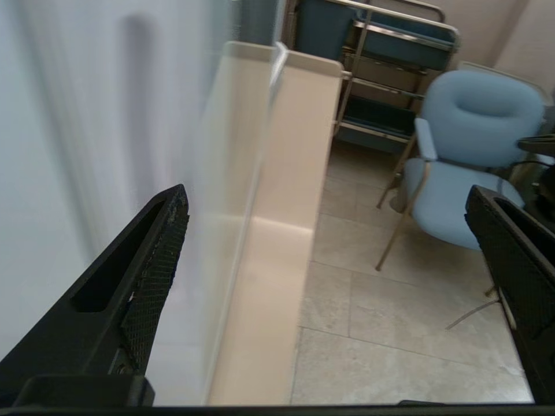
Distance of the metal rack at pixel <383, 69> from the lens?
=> About 2.0 m.
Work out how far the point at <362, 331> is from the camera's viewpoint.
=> About 1.5 m.
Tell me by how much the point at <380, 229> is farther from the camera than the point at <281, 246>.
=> About 1.5 m.
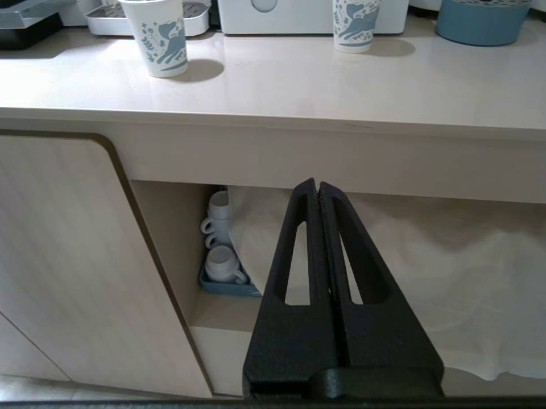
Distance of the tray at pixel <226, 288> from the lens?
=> About 0.8 m.
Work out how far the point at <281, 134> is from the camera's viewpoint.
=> About 0.4 m.
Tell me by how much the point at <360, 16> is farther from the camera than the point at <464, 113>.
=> About 0.1 m.
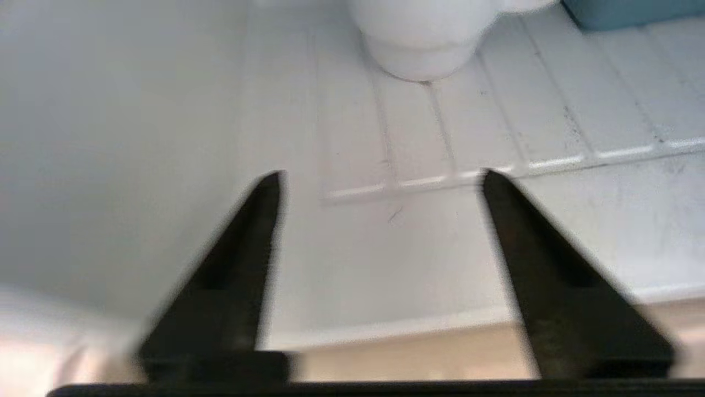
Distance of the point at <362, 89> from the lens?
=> About 0.2 m.
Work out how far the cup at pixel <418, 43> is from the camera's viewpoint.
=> About 0.2 m.
